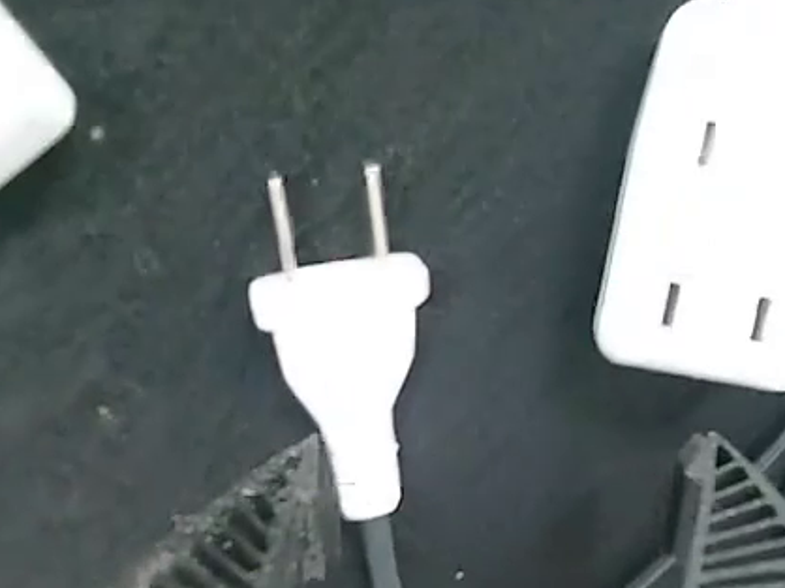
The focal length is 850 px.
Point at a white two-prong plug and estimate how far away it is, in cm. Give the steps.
Pixel: (337, 318)
Endpoints: (259, 327), (414, 349)
Size in pixels = sqrt((414 - 259)^2 + (349 - 327)^2) = 157 px
Physical size ≈ 2.2 cm
Depth = focal length * physical size / size in pixels = 850 * 2.2 / 157 = 11.9 cm
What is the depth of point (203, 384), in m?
0.13
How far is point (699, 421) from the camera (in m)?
0.15
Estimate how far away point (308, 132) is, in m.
0.12
